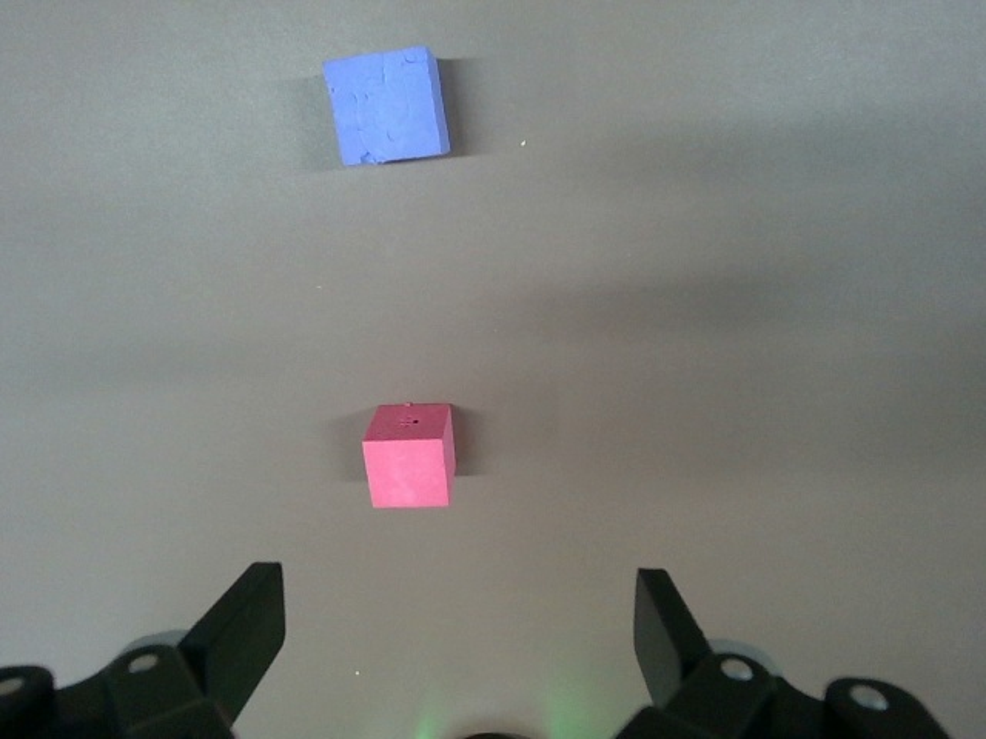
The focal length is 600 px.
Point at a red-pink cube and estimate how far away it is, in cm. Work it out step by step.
Position in the image: (409, 456)
Edge pixels: (409, 404), (409, 507)
Size in pixels = 507 − 404 = 103 px
Actual size ≈ 8.1 cm
Distance = focal length × actual size / size in pixels = 600 × 8.1 / 103 = 47.2 cm
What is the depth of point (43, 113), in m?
0.406
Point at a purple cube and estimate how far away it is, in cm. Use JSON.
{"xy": [387, 105], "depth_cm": 34.9}
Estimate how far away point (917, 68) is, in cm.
38.7
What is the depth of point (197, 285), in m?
0.452
